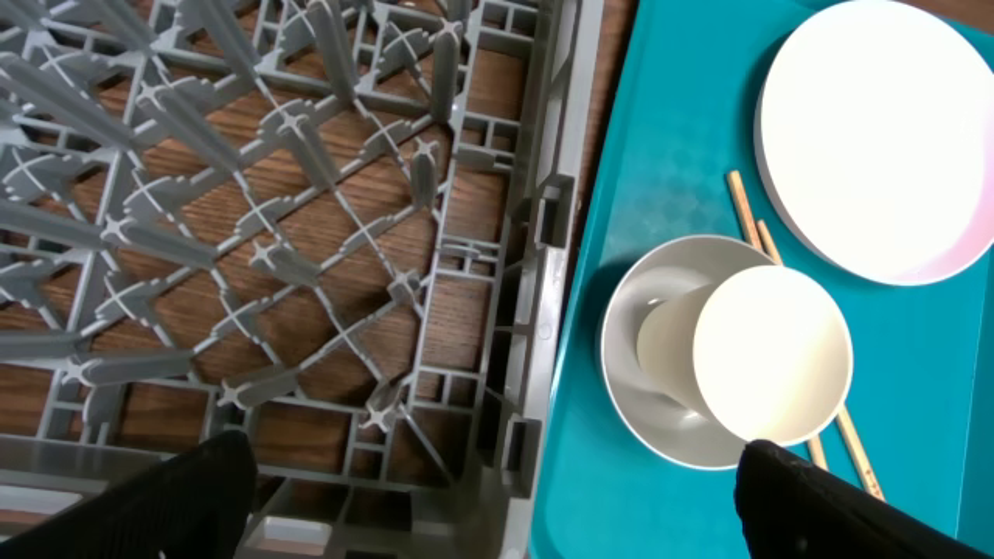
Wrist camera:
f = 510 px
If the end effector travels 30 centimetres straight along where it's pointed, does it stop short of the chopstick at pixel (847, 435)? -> No.
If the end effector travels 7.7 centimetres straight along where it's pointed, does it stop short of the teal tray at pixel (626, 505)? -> Yes.
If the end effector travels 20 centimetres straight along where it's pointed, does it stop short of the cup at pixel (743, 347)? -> No.
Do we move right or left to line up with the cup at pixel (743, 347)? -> right
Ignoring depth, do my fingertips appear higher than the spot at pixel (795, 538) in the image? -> Yes.
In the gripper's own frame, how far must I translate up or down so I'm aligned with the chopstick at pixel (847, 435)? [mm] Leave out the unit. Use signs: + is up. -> -149
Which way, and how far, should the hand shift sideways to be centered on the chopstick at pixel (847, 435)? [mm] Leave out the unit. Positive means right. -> 215
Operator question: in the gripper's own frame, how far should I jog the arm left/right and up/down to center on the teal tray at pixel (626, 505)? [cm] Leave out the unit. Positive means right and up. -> (7.5, -17.3)
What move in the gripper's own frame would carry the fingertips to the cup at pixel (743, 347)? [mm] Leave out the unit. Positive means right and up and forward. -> (106, -49, 111)
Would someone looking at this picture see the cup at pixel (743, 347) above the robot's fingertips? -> Yes.
